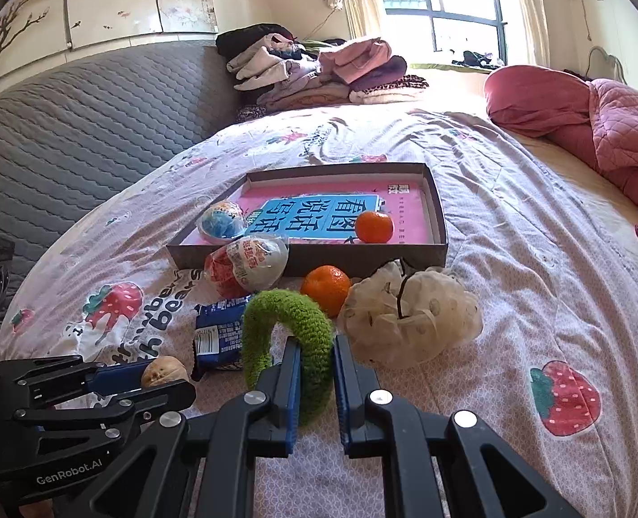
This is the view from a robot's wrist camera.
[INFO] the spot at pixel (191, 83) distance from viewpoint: 1012 mm
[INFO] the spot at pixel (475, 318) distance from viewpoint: 150 mm
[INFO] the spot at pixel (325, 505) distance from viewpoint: 106 mm
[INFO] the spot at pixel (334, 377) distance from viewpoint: 96 mm
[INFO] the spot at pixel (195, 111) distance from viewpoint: 1046 mm
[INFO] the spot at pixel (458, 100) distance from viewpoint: 1028 mm
